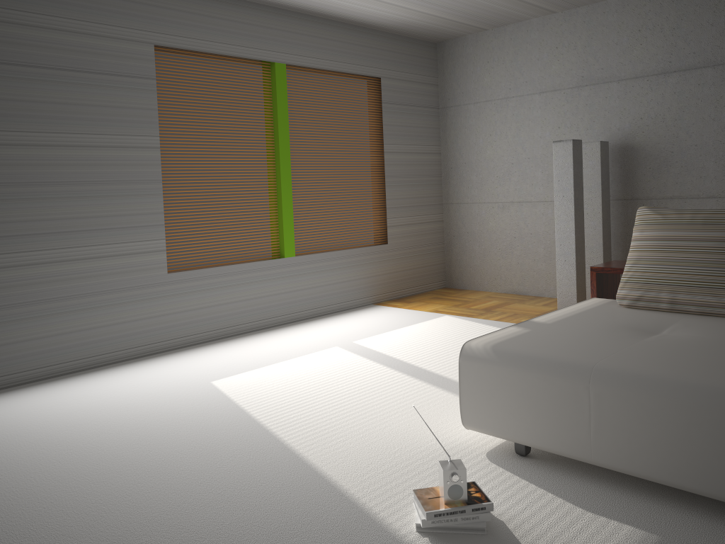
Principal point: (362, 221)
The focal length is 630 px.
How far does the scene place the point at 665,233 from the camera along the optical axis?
375cm

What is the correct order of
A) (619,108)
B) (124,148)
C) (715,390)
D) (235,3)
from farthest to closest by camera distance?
(619,108)
(235,3)
(124,148)
(715,390)

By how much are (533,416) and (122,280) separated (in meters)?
3.54

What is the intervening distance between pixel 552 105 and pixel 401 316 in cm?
287

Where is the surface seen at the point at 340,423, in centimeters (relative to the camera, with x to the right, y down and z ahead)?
(-12, 113, 350)

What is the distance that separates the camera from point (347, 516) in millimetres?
2495

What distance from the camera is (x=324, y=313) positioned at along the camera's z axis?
662cm

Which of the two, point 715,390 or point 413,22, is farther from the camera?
point 413,22

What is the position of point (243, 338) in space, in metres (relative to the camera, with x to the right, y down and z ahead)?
(-1.09, 1.06, 5.73)

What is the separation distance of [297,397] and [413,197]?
13.4 feet

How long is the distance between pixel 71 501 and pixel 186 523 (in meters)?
0.61

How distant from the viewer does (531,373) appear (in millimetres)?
2813

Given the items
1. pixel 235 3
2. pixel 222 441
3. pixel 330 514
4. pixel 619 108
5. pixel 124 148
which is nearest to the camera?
pixel 330 514

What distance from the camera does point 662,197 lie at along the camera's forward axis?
618 cm

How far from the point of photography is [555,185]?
5.94 metres

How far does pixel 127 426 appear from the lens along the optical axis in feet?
11.9

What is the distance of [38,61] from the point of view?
461 cm

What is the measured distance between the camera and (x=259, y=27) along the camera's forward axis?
6018mm

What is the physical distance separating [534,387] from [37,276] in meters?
3.65

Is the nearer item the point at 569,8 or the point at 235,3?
the point at 235,3

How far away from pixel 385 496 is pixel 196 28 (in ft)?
14.3

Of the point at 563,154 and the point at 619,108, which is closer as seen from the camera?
the point at 563,154

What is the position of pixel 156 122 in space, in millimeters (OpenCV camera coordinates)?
(-1737, -833, 5268)
